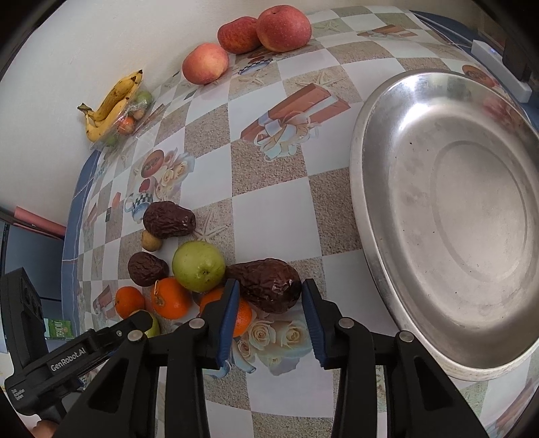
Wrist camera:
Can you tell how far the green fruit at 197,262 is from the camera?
13.4 centimeters
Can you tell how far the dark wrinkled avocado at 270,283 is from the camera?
11.5 centimeters
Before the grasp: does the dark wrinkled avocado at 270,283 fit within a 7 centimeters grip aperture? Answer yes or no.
Yes
